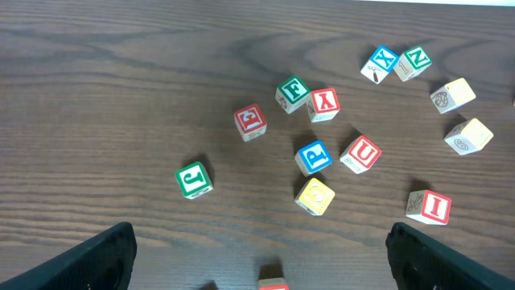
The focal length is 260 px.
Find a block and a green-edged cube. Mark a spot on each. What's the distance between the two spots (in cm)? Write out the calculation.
Block: pixel (428, 209), depth ≈ 28.4 cm
Green-edged cube: pixel (195, 184), depth ≈ 28.2 cm
Offset across the image ≈ 25.5 cm
Depth offset = 28.4 - 28.2 = 0.2 cm
Distance = sqrt(offset across the image^2 + depth offset^2) = sqrt(25.5^2 + 0.2^2) = 25.5 cm
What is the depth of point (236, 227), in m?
0.301
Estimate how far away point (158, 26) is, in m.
0.369
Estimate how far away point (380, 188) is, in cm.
31.9
